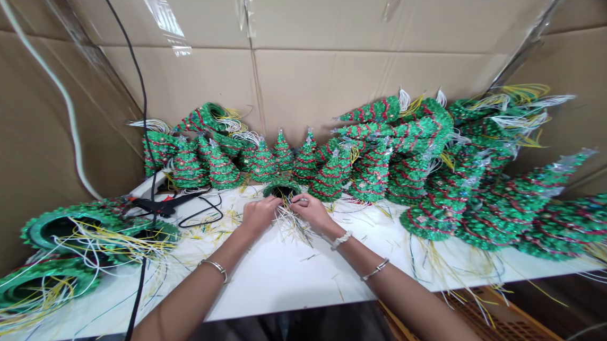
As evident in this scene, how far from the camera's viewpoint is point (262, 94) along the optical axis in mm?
497

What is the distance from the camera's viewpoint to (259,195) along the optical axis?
0.489 m

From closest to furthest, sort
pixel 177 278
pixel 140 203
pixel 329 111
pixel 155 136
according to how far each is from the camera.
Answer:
pixel 177 278 → pixel 140 203 → pixel 155 136 → pixel 329 111

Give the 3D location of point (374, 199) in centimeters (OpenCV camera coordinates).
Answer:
(19.8, 10.7, 47.6)

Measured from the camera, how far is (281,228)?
0.384 metres

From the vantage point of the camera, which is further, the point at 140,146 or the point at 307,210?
the point at 140,146

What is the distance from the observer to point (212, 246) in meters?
0.336

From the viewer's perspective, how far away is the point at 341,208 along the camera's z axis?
457 millimetres

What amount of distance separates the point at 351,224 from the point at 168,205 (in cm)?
47.3

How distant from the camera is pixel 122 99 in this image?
41.9cm

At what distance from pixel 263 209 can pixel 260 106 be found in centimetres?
41.8

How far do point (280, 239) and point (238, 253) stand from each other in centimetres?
9.1

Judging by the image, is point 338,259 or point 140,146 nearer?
point 338,259

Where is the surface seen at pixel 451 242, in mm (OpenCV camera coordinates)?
(321, 209, 379)

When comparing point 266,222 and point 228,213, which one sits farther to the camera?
point 228,213

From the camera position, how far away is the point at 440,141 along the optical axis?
49.5 cm

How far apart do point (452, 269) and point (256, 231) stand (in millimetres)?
380

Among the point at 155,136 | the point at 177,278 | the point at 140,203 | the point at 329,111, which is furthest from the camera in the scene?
the point at 329,111

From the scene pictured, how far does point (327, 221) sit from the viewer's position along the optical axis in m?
0.340

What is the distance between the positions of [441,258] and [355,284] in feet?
0.632

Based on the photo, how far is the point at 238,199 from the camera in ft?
1.547

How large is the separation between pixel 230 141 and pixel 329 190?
33.5cm

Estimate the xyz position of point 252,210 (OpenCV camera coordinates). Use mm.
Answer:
(-111, 115, 349)
